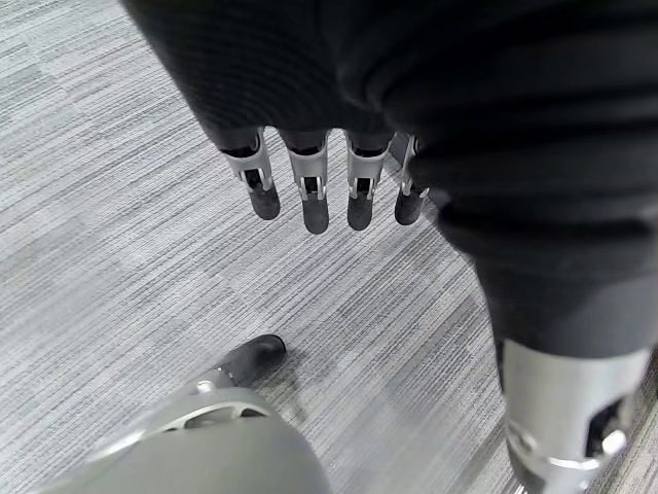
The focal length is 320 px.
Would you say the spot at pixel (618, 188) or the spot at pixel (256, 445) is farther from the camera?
The spot at pixel (256, 445)

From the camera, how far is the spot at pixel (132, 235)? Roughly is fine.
55 centimetres

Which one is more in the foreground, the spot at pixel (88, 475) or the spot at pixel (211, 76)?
The spot at pixel (211, 76)

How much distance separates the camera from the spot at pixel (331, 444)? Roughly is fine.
54 centimetres

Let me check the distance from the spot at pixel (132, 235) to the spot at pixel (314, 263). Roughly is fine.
32 centimetres

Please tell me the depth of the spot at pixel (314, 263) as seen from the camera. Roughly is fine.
60 centimetres

